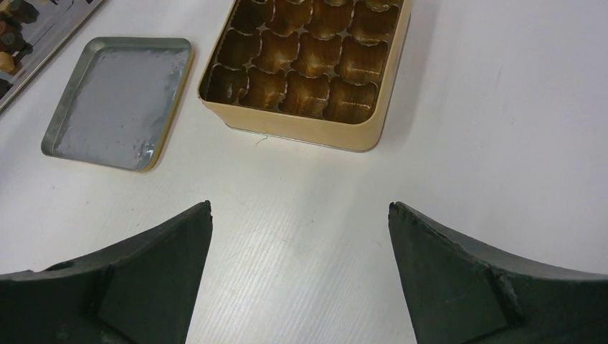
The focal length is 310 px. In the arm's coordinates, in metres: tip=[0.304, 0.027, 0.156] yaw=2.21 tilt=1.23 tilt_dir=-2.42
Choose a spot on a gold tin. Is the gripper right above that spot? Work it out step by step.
Gold tin: pixel (296, 84)
Spot straight below the gripper: (338, 241)
Offset right in the image ≈ -0.030 m
Offset up in the image ≈ 0.148 m
Image right, in the arm's axes = (cos(yaw), sin(yaw)) = (cos(2.21), sin(2.21)) = (-0.597, 0.803)
Image up, in the arm's axes = (-sin(yaw), cos(yaw)) = (-0.803, -0.597)
Move = offset right * image right + offset up * image up = -0.030 * (-0.597, 0.803) + 0.148 * (-0.803, -0.597) = (-0.101, -0.112) m
Target = tip + move = (0.304, 0.027) + (-0.101, -0.112) = (0.203, -0.085) m
Distance to move = sqrt((-0.101)^2 + (-0.112)^2) = 0.151 m
Lined up (within 0.02 m)? 0.151 >= 0.02, so no
